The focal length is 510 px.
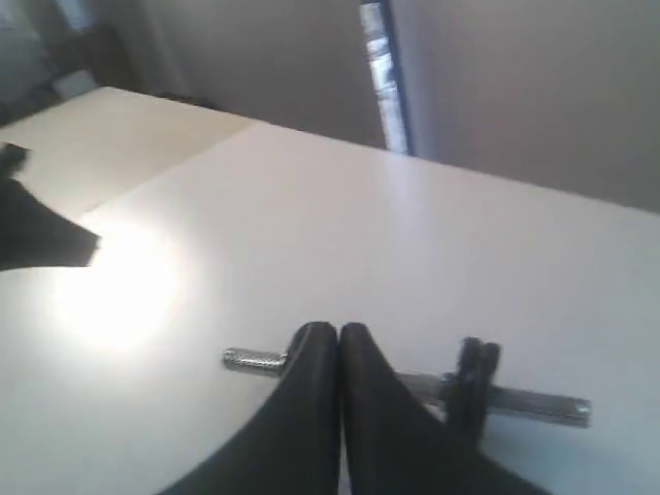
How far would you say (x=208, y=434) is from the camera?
1.623ft

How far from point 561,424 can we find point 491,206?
0.335 m

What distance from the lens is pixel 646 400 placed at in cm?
41.2

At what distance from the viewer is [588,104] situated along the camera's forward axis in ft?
2.412

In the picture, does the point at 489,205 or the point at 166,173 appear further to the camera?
the point at 166,173

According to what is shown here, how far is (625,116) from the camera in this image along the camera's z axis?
27.47 inches

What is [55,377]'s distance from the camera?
2.069 feet

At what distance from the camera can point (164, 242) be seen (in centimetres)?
85.7

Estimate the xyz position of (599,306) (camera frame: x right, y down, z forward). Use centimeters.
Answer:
(26.4, 8.2, 50.1)

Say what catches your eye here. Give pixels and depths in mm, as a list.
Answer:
- bar (526, 404): 411 mm

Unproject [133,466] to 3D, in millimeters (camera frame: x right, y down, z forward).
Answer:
(-185, 230, 486)

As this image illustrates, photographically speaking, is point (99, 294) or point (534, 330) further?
point (99, 294)

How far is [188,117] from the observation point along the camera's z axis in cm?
146.2

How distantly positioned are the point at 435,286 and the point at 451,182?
0.779 feet

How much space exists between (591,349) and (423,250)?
234mm

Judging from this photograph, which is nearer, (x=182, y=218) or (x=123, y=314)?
(x=123, y=314)

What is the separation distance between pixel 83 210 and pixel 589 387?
0.993 m

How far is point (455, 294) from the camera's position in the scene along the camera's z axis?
56.8 cm
